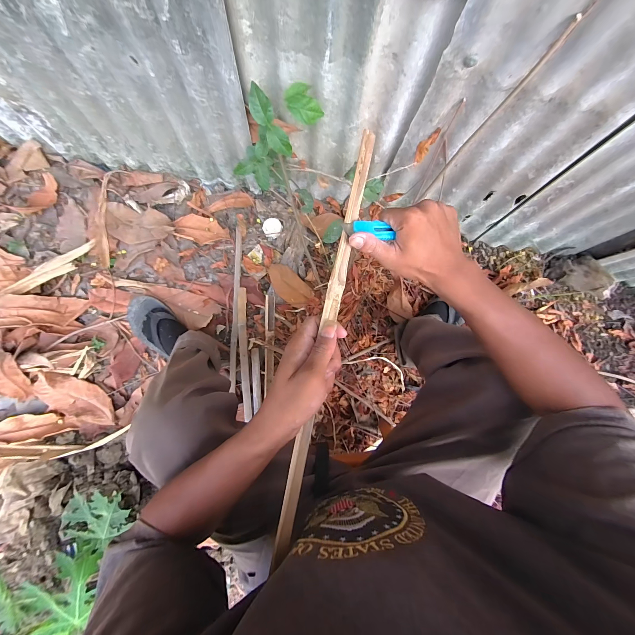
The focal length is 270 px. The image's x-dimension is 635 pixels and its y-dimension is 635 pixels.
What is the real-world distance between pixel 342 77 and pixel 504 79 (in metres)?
0.28

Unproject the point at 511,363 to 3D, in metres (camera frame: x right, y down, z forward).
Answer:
(0.223, 0.052, 0.311)

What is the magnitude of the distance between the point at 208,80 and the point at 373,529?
0.76 meters

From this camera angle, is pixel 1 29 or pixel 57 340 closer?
pixel 1 29

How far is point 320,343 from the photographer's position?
10.62 inches

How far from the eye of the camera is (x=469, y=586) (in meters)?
0.22

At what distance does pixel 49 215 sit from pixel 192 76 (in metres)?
0.66

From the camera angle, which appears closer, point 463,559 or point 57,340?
point 463,559

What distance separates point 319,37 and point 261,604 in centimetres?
73.7

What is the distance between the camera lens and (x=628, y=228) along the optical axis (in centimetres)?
70.1

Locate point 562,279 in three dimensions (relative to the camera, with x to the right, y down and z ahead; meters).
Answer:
(0.764, -0.119, 0.845)

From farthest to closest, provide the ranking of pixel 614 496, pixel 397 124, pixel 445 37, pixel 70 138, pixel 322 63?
pixel 70 138, pixel 397 124, pixel 322 63, pixel 445 37, pixel 614 496

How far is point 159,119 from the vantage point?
62.3 centimetres

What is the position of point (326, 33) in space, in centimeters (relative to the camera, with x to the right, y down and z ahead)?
(1.5, -46.2, 44.1)

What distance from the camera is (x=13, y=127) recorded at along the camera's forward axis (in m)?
0.74

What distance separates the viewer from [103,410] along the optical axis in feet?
2.40

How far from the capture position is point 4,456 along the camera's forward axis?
0.68 meters

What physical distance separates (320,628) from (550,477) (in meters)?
0.24

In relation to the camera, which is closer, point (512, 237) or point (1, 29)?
point (1, 29)

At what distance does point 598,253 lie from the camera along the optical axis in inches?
32.77

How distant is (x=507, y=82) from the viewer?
1.467ft

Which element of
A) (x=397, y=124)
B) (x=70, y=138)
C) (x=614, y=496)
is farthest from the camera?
(x=70, y=138)

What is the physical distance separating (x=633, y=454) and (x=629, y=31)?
0.56 meters
